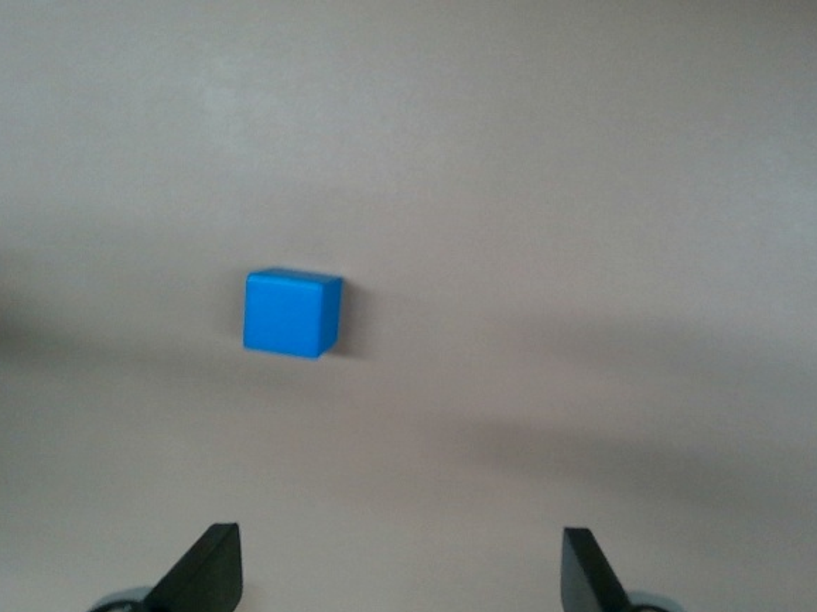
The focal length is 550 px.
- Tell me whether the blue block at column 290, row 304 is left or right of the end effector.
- left
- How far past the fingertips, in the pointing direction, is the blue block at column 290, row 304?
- about 19.0 centimetres
